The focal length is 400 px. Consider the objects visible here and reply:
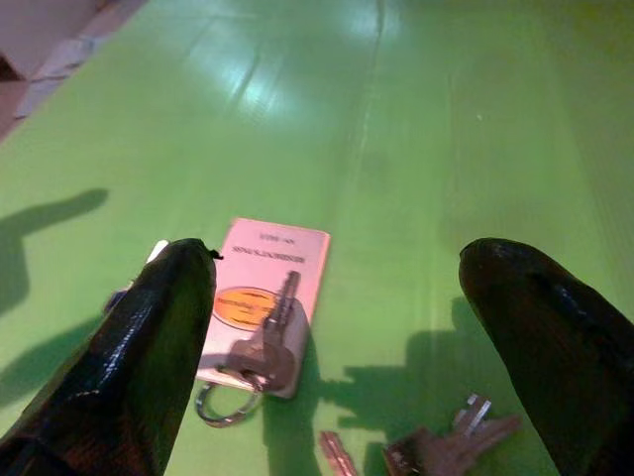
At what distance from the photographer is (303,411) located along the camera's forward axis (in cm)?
14.8

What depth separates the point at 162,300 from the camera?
7.2cm

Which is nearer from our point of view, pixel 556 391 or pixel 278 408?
pixel 556 391

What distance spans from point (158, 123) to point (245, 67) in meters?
0.08

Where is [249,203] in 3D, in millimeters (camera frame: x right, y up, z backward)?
(-39, 18, -216)

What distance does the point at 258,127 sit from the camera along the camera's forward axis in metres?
0.26

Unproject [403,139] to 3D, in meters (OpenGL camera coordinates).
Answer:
(0.049, 0.058, -0.236)

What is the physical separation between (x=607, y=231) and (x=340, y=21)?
0.869 feet

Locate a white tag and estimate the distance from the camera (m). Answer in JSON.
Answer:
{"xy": [265, 279], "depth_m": 0.183}

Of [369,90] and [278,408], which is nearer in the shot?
[278,408]

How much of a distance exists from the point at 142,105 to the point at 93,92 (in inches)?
2.14

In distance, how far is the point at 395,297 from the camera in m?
0.17

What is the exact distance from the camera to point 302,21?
1.132ft

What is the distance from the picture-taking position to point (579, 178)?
20.5 cm

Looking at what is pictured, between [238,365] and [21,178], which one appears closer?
[238,365]

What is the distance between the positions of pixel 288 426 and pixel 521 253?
10.5 centimetres

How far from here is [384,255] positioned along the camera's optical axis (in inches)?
7.37

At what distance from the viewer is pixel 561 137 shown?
0.737 ft
